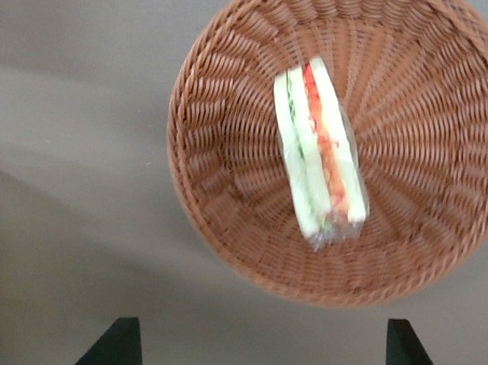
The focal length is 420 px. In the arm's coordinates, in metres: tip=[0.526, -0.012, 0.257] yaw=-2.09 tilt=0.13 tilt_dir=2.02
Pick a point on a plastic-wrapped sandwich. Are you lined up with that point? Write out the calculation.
Plastic-wrapped sandwich: at (328, 190)
Where the gripper would land: (293, 211)
Error right in the image ~ 0.024 m
Error up in the image ~ 0.016 m
Image right, in the arm's axes = (cos(yaw), sin(yaw)) = (cos(-2.09), sin(-2.09)) = (-0.496, -0.868)
Image up, in the arm's axes = (-sin(yaw), cos(yaw)) = (0.868, -0.496)
Move = error right * image right + error up * image up = 0.024 * (-0.496, -0.868) + 0.016 * (0.868, -0.496) = (0.002, -0.029) m
New position = tip + move = (0.526, -0.012) + (0.002, -0.029) = (0.528, -0.041) m
Length of the move = sqrt(0.002**2 + (-0.029)**2) = 0.029 m
Lined up (within 0.02 m)? 0.029 >= 0.02, so no
